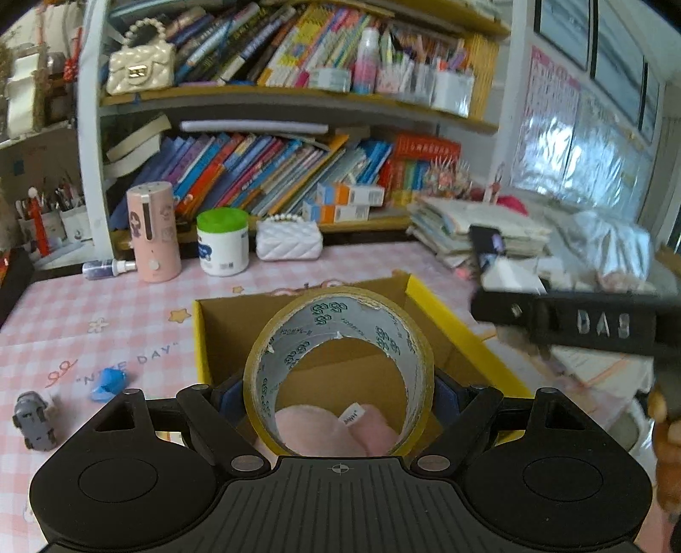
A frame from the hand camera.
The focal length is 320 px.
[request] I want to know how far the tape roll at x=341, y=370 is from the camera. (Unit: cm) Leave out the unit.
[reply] 36.4
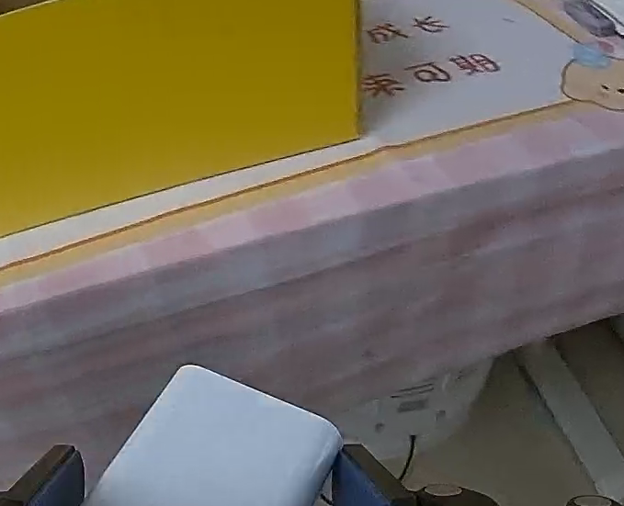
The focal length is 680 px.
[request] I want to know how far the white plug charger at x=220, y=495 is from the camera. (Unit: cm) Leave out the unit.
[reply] 11.4
